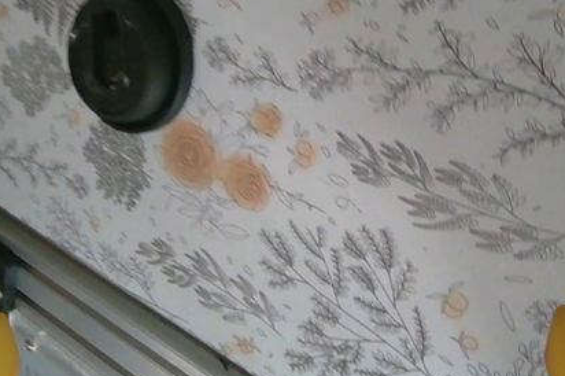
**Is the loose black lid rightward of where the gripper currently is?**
nope

